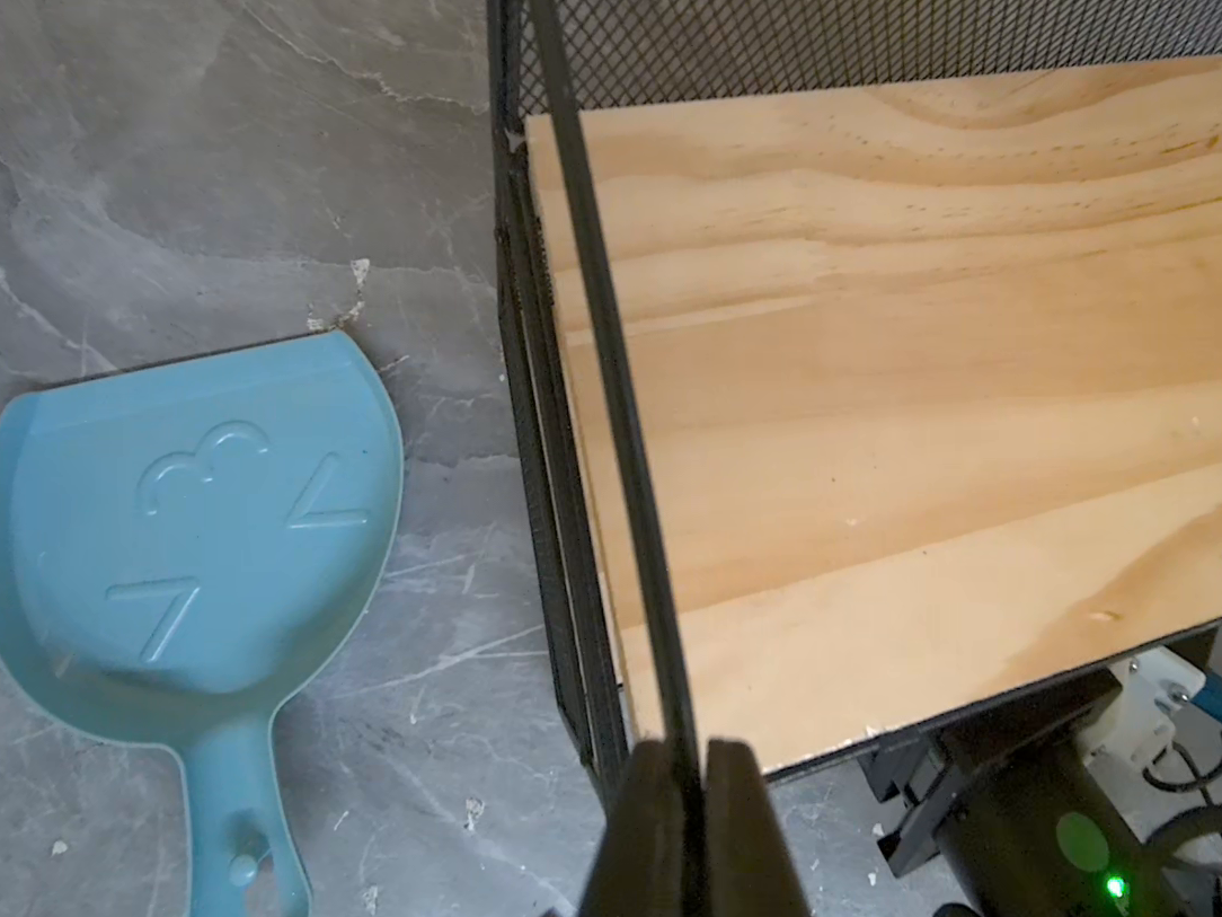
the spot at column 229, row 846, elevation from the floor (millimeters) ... 28
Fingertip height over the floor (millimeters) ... 231
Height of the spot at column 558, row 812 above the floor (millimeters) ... 0
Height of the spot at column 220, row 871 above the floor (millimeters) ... 29
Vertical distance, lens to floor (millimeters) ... 332
